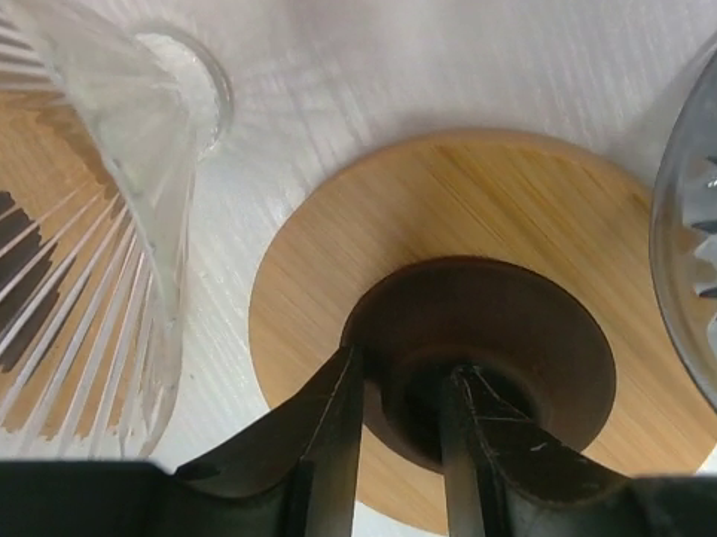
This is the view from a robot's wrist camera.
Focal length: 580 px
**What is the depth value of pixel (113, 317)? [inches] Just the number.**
6.8

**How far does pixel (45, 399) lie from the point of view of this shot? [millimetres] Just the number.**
195

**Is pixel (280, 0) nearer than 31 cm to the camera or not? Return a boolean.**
true

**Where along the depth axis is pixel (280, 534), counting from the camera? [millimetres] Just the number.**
56

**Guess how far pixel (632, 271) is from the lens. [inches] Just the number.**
4.8

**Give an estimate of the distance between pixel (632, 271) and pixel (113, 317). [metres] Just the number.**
0.140

